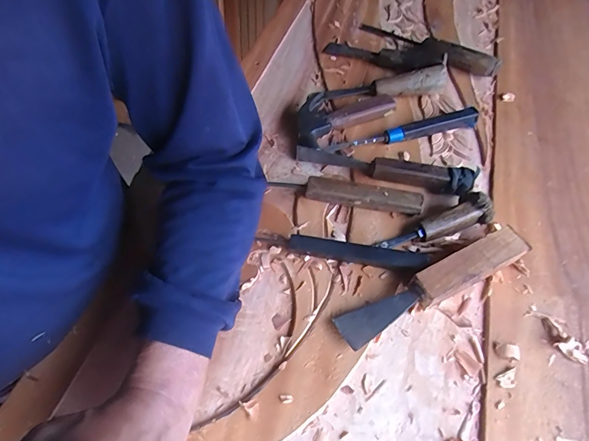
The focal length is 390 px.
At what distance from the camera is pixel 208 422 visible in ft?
1.090

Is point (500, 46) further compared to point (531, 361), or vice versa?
point (500, 46)

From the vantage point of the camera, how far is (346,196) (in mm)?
453

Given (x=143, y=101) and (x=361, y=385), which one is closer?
(x=143, y=101)

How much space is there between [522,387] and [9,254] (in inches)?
17.33

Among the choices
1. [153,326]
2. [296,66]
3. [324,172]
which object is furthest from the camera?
[296,66]

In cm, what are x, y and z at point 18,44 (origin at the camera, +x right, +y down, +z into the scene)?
(-13.7, -8.7, 19.1)

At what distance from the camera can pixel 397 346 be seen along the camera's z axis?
15.09 inches

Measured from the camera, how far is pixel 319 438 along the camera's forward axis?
0.333 meters

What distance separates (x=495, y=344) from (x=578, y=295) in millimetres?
120

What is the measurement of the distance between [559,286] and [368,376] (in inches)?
9.31

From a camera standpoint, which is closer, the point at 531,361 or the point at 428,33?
the point at 531,361

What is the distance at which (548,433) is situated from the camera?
0.337 m

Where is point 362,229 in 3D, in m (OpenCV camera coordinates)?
(0.079, 0.010, 0.452)

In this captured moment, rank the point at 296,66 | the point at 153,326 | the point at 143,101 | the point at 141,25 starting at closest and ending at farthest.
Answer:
the point at 141,25 → the point at 143,101 → the point at 153,326 → the point at 296,66

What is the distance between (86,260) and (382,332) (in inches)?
11.42

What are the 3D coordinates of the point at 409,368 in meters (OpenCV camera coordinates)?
(0.110, 0.142, 0.370)

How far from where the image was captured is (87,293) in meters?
0.367

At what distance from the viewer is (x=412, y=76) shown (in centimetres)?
55.4

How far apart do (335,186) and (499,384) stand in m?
0.258

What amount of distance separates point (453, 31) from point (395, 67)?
0.530ft

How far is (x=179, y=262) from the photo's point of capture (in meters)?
0.328

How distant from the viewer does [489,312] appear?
40.0cm
